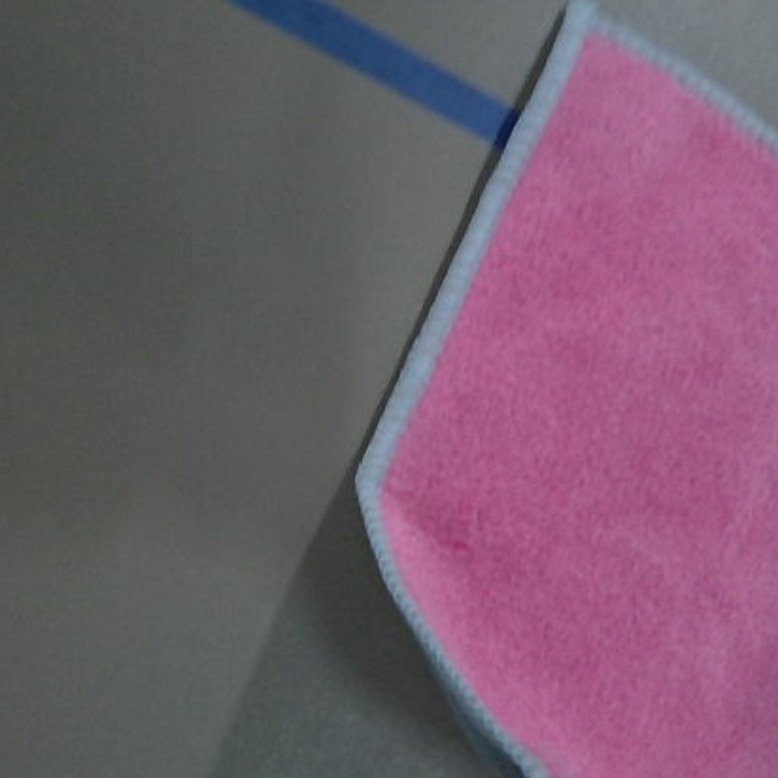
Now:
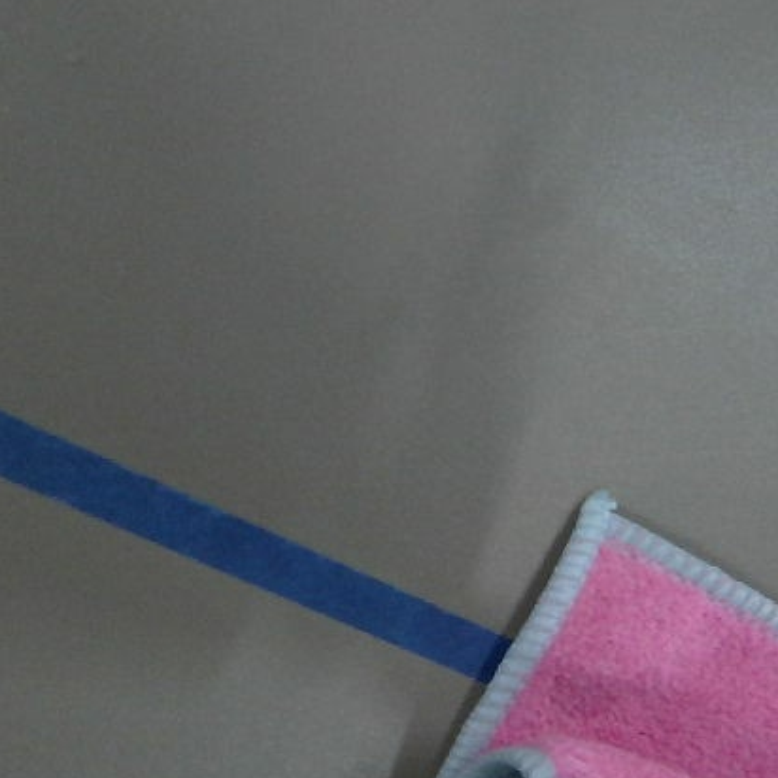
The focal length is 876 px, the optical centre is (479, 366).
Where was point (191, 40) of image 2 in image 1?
out of view
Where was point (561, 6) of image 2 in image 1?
out of view
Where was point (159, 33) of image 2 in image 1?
out of view
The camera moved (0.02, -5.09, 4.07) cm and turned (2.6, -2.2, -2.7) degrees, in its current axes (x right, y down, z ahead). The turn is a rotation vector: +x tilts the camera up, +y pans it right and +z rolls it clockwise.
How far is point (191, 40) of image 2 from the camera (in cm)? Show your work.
In image 1: out of view, so can't triangulate
Depth ~ 16.6 cm
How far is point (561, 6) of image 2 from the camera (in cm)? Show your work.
In image 1: out of view, so can't triangulate
Depth ~ 19.1 cm
